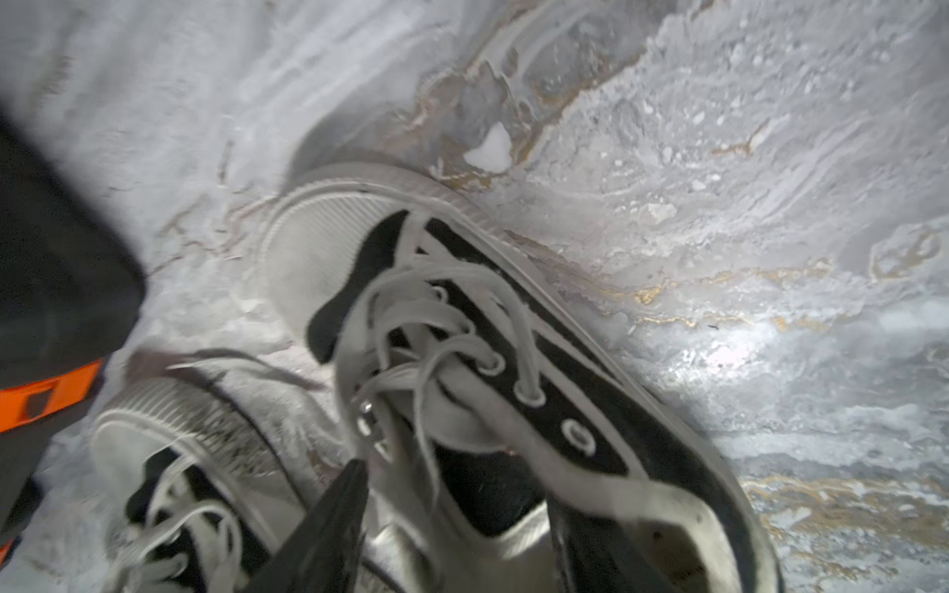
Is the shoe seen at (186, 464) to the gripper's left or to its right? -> left
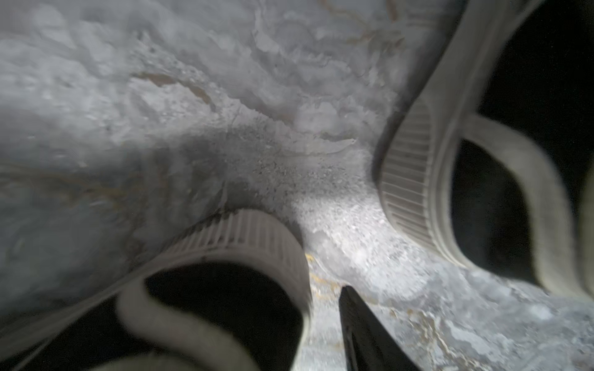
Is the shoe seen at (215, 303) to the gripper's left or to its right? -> left
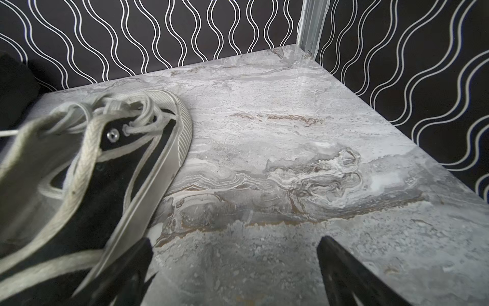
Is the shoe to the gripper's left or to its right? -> left
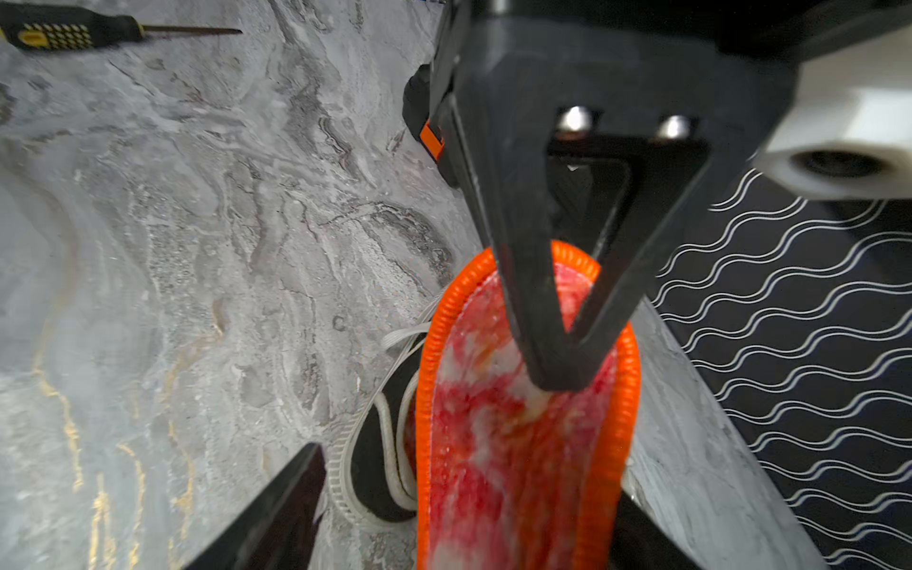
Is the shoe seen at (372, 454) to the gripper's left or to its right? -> left
